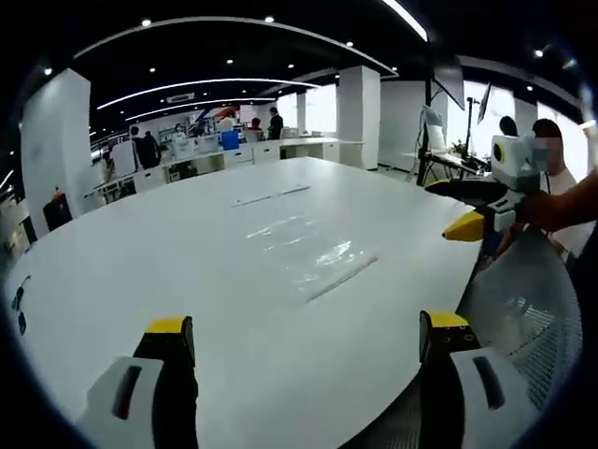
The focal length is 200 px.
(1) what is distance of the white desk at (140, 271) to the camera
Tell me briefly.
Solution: That's 1.0 feet.
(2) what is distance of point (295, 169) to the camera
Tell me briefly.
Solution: That's 3.5 feet.
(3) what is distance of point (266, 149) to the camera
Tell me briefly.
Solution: That's 8.5 feet.
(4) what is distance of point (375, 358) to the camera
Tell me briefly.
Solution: That's 0.6 feet.
